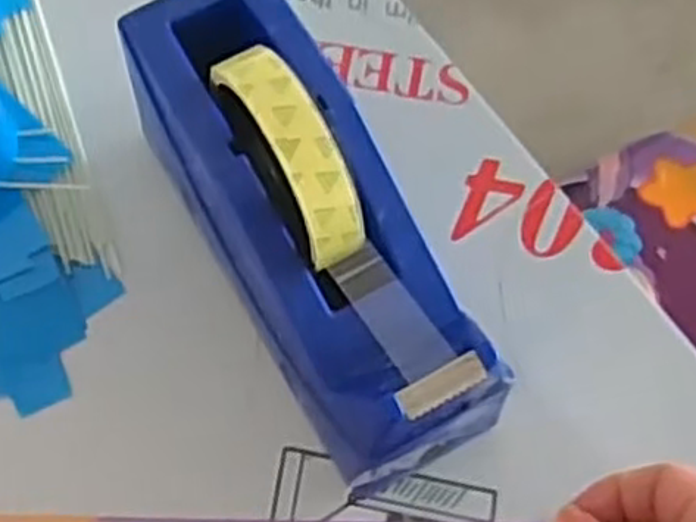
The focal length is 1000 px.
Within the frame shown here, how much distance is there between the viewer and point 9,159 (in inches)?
18.02

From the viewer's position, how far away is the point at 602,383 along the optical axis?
44.6 cm

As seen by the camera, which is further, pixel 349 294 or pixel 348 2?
pixel 348 2

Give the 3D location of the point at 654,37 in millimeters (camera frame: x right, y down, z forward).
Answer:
(309, -226, 1039)

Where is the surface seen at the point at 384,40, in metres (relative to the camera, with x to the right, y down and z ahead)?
(0.018, -0.110, 0.503)

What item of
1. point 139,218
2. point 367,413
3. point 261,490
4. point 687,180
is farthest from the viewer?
point 687,180

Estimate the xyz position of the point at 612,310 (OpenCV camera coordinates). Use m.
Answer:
(0.117, 0.022, 0.452)

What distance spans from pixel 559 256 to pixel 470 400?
0.121 meters

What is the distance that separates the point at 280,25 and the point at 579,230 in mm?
170

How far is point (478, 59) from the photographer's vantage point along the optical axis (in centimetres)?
105.6

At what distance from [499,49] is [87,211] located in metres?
0.689

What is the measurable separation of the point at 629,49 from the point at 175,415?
759mm

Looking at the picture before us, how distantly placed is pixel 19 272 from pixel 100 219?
4.5cm

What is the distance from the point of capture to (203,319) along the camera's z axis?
0.445 metres

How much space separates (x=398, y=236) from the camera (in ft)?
1.248

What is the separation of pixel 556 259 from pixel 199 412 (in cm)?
17.6

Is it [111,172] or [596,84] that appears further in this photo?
[596,84]

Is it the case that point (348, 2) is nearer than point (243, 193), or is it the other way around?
point (243, 193)

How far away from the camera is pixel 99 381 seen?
0.434 m

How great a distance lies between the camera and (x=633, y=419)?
443 mm

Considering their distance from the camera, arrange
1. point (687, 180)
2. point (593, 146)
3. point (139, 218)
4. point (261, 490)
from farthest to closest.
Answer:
point (593, 146)
point (687, 180)
point (139, 218)
point (261, 490)

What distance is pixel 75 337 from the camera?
0.439 metres

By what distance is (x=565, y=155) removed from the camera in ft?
3.311
